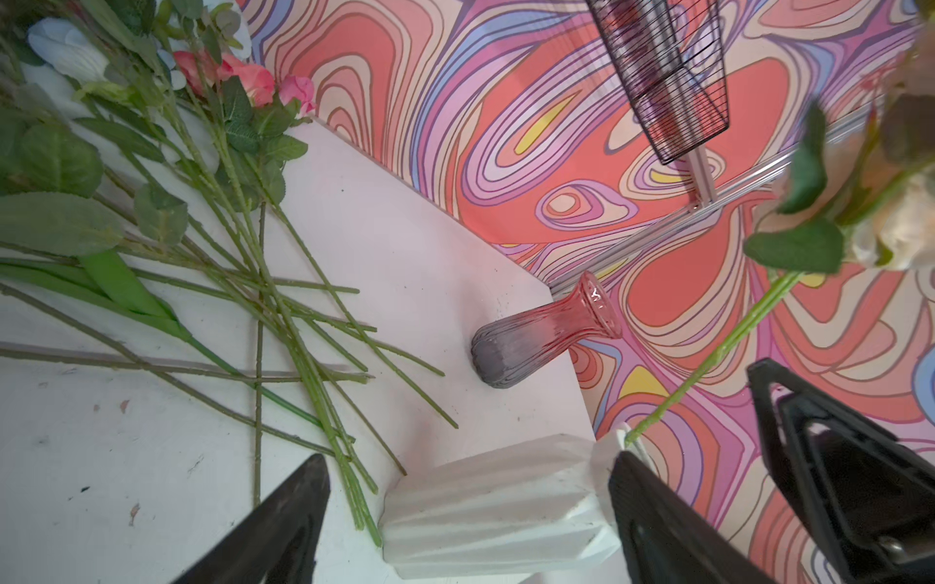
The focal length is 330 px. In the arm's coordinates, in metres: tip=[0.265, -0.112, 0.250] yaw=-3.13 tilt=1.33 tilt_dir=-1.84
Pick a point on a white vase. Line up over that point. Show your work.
White vase: pixel (511, 509)
Going straight down, the gripper lands at: (183, 552)
Offset right in the picture ≈ 0.145 m
Offset up in the picture ≈ 0.020 m
Picture right, in the arm's axes = (cos(yaw), sin(yaw)) = (cos(-3.13), sin(-3.13)) = (-1.000, -0.012)
Picture up, in the arm's axes = (-sin(yaw), cos(yaw)) = (0.012, -1.000)
Move = offset right × picture right + offset up × picture up = 0.145 × (-1.000, -0.012) + 0.020 × (0.012, -1.000) = (-0.145, -0.022) m
Goal = tip + move = (0.265, -0.112) + (-0.145, -0.022) = (0.120, -0.134) m
Distance to move = √((-0.145)² + (-0.022)²) = 0.147 m
Lined up already (within 0.02 m)? 0.147 ≥ 0.02, so no
